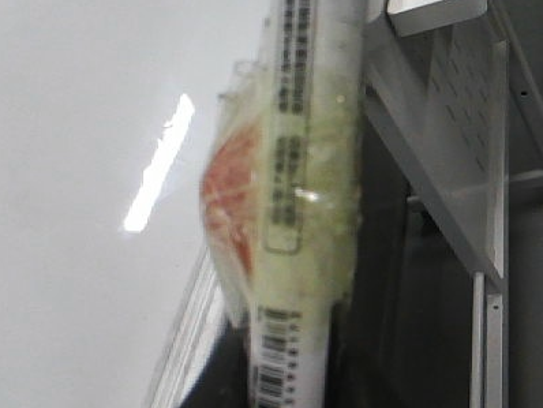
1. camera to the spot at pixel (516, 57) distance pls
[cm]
101.9 cm
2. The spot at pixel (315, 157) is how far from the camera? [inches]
4.1 in
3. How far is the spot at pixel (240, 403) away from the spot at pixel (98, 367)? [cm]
16.5 cm
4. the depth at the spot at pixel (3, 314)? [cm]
23.9 cm
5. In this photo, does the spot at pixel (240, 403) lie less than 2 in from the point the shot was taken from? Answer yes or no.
no
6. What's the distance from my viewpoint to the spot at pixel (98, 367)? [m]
0.242 m
